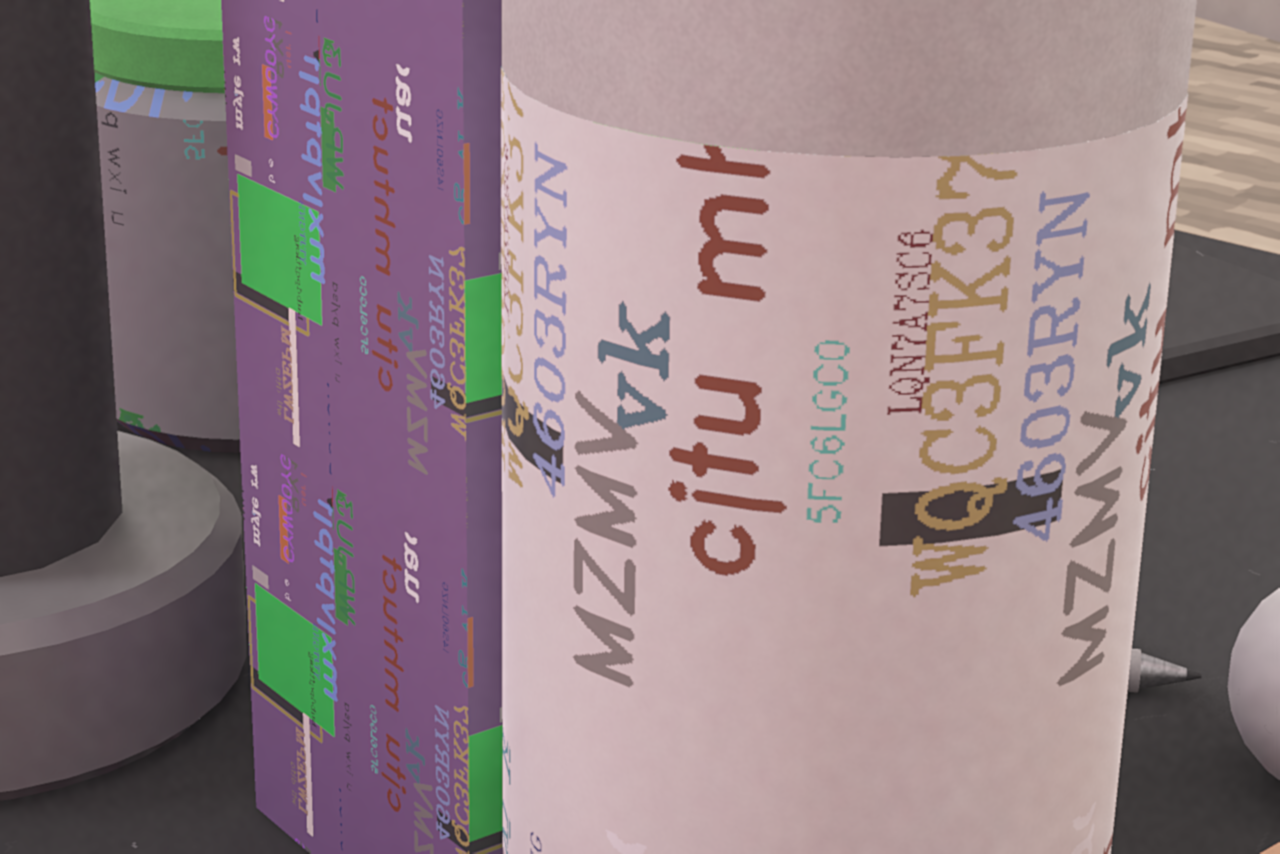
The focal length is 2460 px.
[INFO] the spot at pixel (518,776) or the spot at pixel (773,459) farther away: The spot at pixel (518,776).
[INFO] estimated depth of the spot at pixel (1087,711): 12.7 inches.
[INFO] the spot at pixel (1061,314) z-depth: 11.5 inches.
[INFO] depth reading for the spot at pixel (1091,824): 13.1 inches.
